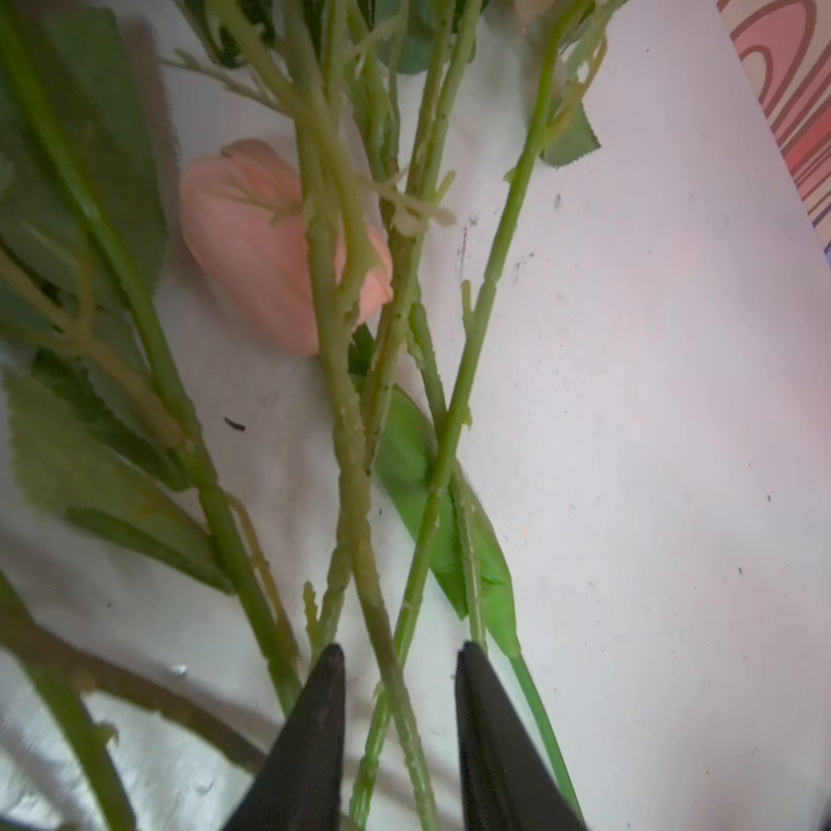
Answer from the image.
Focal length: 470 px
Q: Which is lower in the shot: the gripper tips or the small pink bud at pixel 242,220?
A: the gripper tips
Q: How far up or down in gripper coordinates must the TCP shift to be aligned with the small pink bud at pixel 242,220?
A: 8 cm up
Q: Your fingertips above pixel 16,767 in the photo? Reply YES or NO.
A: YES
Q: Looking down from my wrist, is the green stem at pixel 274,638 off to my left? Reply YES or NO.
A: YES
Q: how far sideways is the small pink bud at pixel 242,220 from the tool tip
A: 3 cm left
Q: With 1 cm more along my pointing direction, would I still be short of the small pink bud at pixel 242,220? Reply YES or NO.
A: YES
